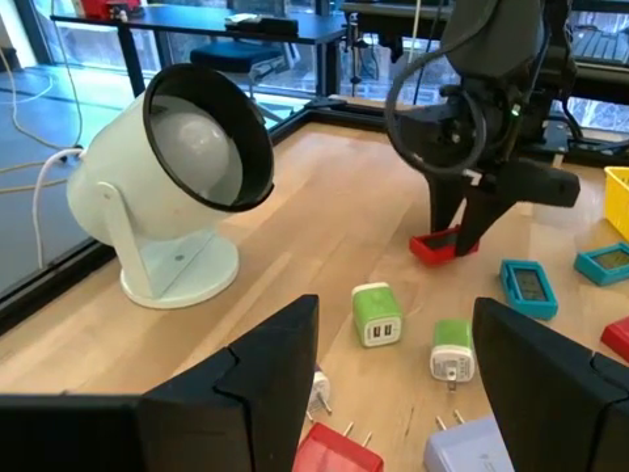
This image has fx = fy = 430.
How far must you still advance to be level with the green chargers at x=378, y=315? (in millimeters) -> 182
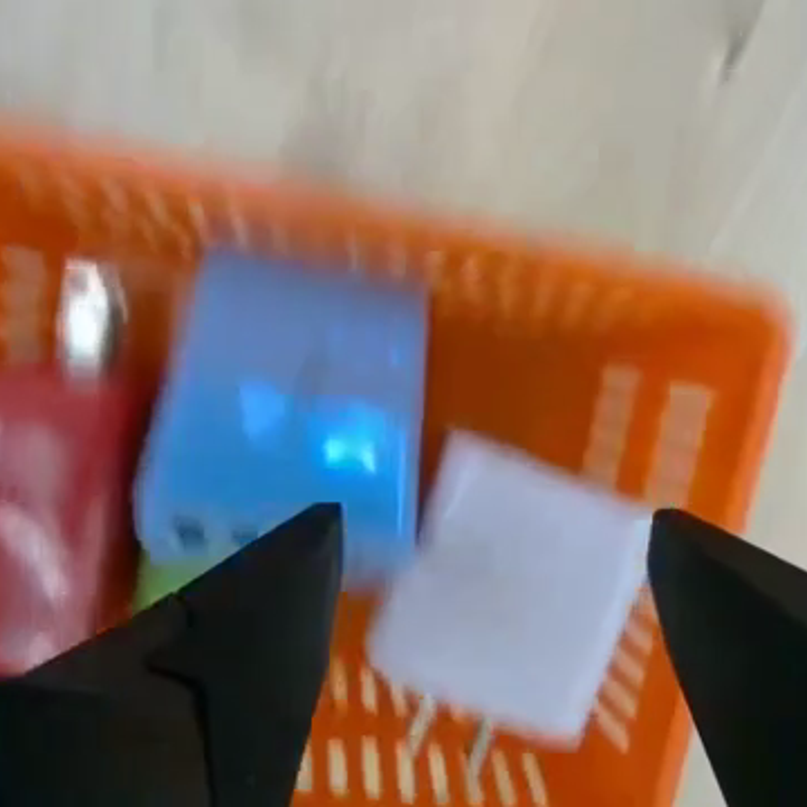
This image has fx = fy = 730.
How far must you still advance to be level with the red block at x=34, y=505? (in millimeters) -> 12
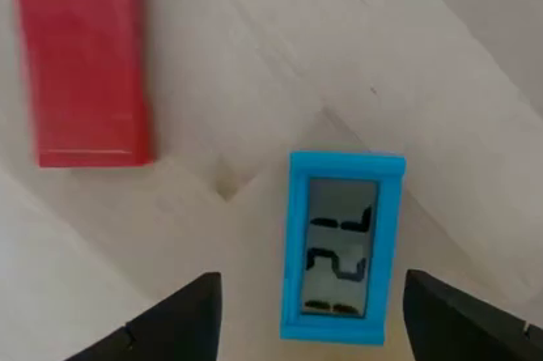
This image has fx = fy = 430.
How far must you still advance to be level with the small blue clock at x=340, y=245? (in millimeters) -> 30
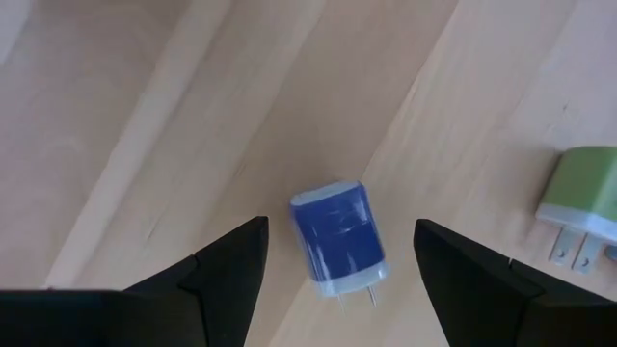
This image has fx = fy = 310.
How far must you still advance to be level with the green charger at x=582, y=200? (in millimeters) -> 16
